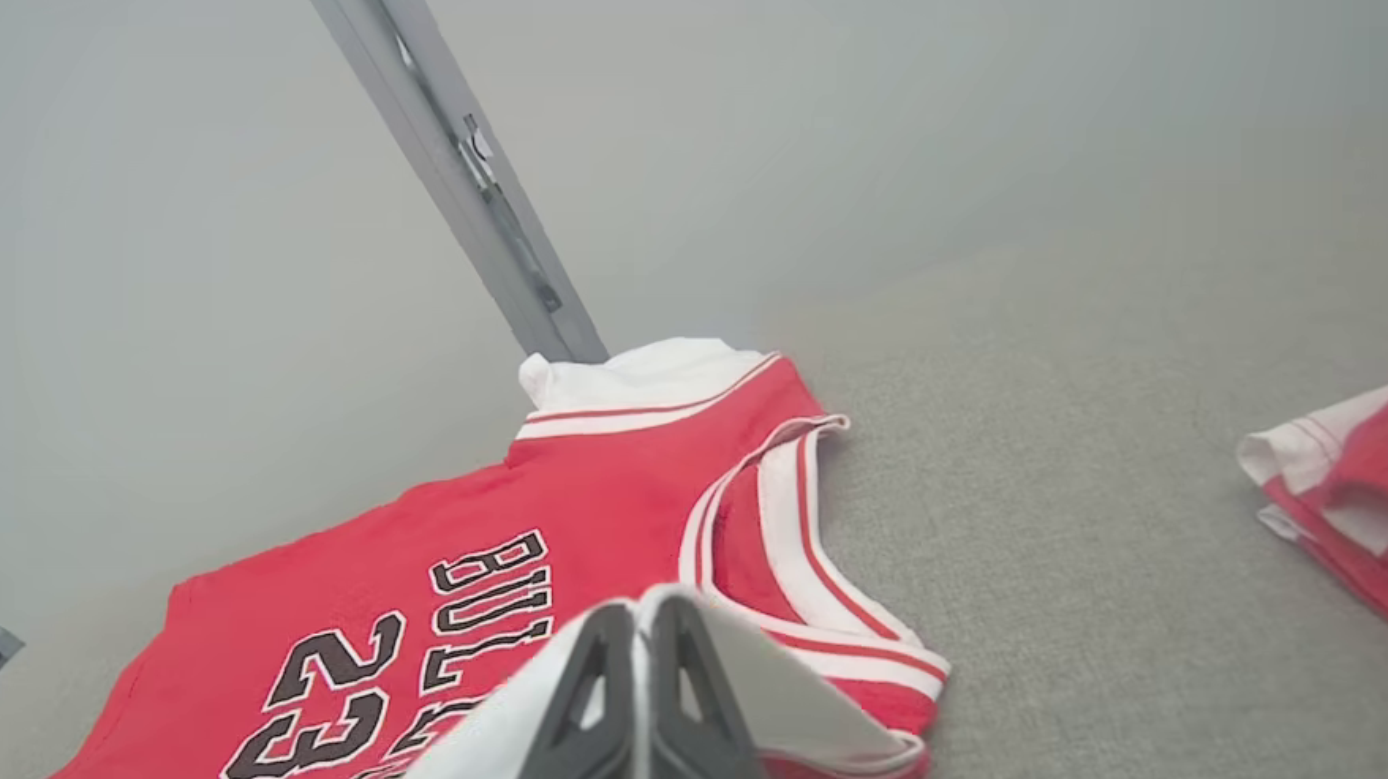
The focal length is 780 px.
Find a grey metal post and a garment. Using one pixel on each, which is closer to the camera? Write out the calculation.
Grey metal post: pixel (476, 176), depth: about 68.7 cm
Garment: pixel (335, 647), depth: about 37.6 cm
Depths: 37.6 < 68.7
Closer: garment
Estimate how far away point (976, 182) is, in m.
0.648
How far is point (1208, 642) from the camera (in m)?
0.203
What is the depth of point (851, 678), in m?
0.226
